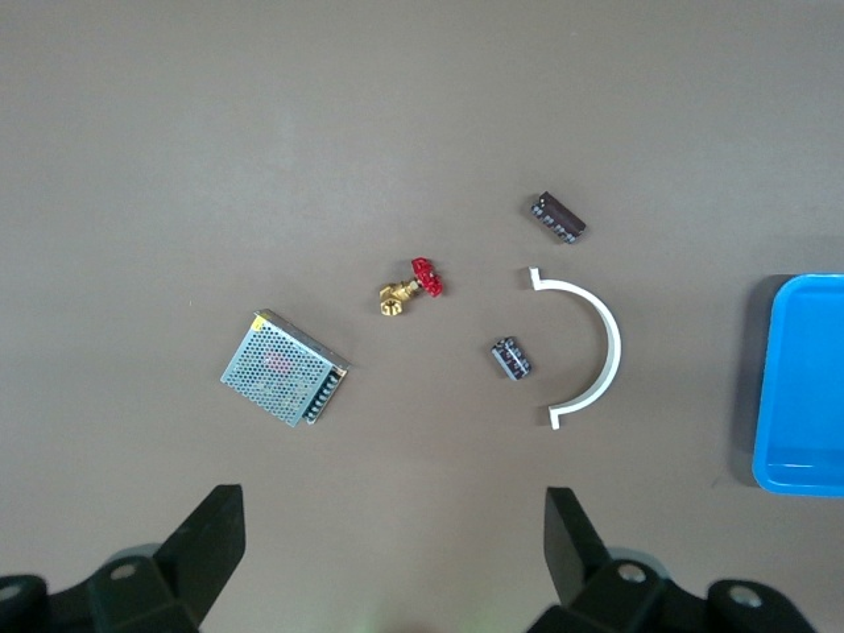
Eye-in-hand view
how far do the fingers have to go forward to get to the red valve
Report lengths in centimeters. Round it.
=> 43 centimeters
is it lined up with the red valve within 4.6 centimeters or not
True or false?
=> false
